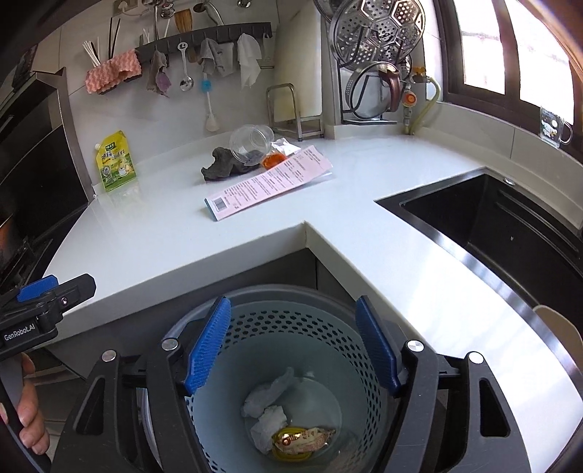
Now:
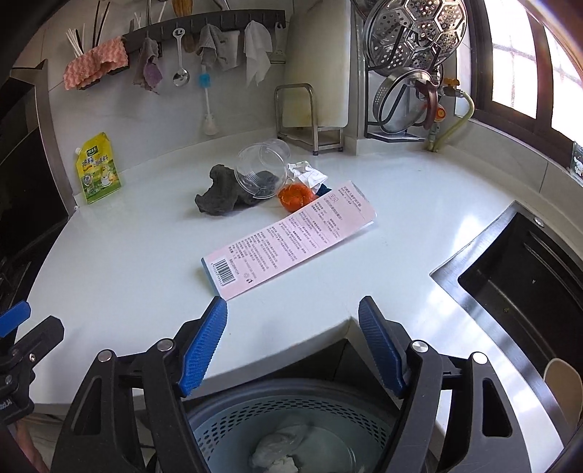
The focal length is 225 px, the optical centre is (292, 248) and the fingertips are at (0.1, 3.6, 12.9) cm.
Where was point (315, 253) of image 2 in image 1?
[284, 190]
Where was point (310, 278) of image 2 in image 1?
[279, 204]
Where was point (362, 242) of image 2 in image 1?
[323, 186]
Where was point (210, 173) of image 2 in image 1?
[213, 153]
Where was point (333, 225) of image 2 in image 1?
[298, 174]
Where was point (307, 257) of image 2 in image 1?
[278, 193]
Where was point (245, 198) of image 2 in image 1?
[239, 167]
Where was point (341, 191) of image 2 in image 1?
[306, 152]
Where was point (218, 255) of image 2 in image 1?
[216, 195]
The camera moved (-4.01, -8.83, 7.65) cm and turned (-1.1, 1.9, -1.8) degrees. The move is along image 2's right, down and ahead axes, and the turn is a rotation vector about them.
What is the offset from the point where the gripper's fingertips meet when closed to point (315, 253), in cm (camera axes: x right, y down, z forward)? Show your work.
Match in image 1: (284, 190)
Lens distortion: small
With the camera's turn undone = (284, 190) rotated by (1.1, -1.9, 1.8) degrees = (278, 185)
Shift in y = 185 - 253 = -68 px
Pixels from centre = 185 - 248 = -63 px
Depth = (focal length * move down - pixels from centre * move ahead) / shift = (225 * (-8.83) - (-63) * 7.65) / (-68) = (-1986.75 - (-481.95)) / (-68) = -1504.8 / (-68) = 22.1 cm
Right of the camera = (x - centre x) * depth / focal length = (315 - 292) * 22.1 / 225 = 2.3 cm
Down from the camera = (y - centre y) * depth / focal length = (253 - 248) * 22.1 / 225 = 0.5 cm
Offset = (right, down, depth) - fingertips = (2.3, 0.5, 22.1) - (0.1, 3.6, 12.9) = (2.2, -3.1, 9.2) cm
If I closed now, would that point be between the fingertips? no
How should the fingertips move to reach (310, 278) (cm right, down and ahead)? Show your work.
Match in image 1: (279, 204)
Lens distortion: small
With the camera's turn undone = (279, 204) rotated by (1.1, -1.9, 1.8) degrees = (273, 199)
Shift in y = 199 - 278 = -79 px
Pixels from centre = 199 - 248 = -49 px
Depth = (focal length * move down - pixels from centre * move ahead) / shift = (225 * (-8.83) - (-49) * 7.65) / (-79) = (-1986.75 - (-374.85)) / (-79) = -1611.9 / (-79) = 20.4 cm
Right of the camera = (x - centre x) * depth / focal length = (310 - 292) * 20.4 / 225 = 1.6 cm
Down from the camera = (y - centre y) * depth / focal length = (278 - 248) * 20.4 / 225 = 2.7 cm
Offset = (right, down, depth) - fingertips = (1.6, 2.7, 20.4) - (0.1, 3.6, 12.9) = (1.5, -0.9, 7.5) cm
If I closed now, would that point be between the fingertips? no
